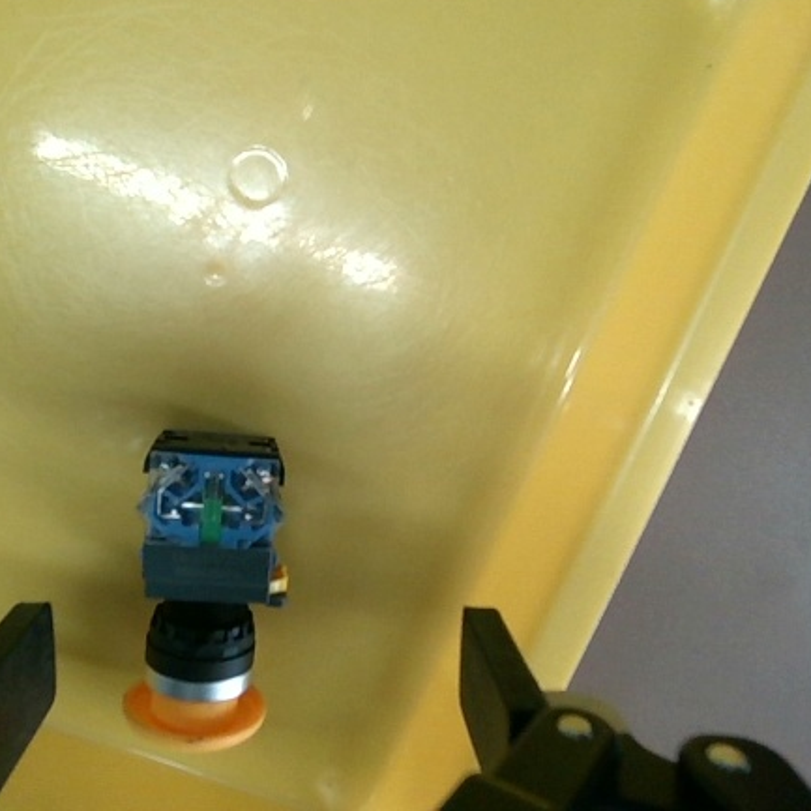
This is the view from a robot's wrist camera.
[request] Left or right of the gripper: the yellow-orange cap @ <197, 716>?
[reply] Left.
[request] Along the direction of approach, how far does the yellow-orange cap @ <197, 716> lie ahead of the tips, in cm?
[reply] ~2.2 cm.
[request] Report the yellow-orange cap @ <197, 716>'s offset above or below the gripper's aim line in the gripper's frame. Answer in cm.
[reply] Down: 3.6 cm.
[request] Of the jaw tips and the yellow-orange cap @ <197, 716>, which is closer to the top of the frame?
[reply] The jaw tips.
